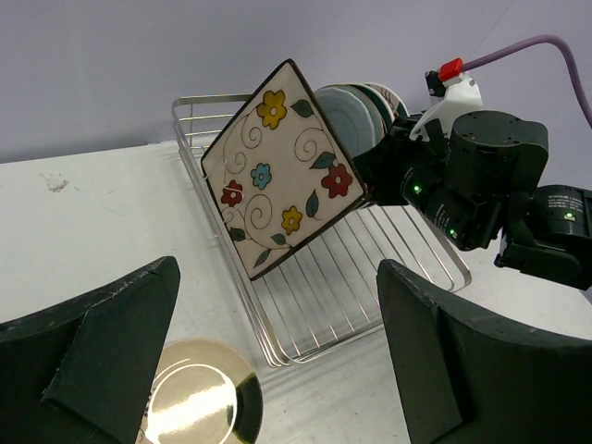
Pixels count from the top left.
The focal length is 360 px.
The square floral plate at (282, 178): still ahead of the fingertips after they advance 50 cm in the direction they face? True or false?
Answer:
False
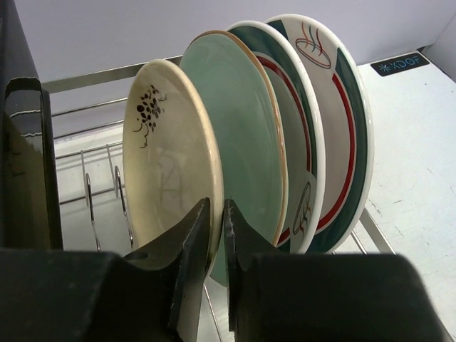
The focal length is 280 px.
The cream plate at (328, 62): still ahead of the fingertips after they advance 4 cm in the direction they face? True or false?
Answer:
True
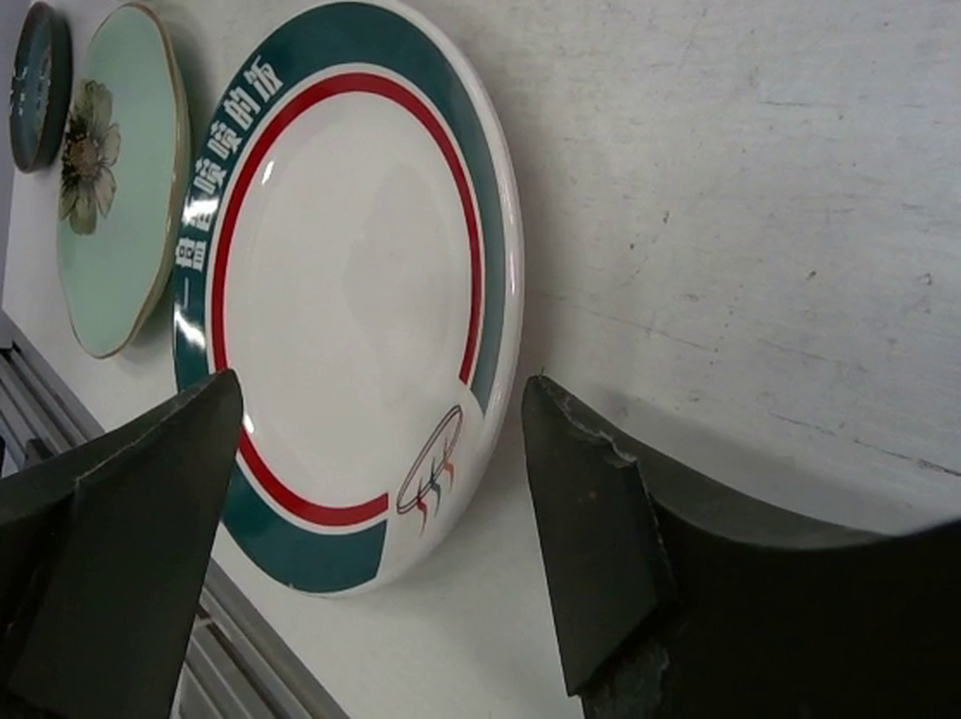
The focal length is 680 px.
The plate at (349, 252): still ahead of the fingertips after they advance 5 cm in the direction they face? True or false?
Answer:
True
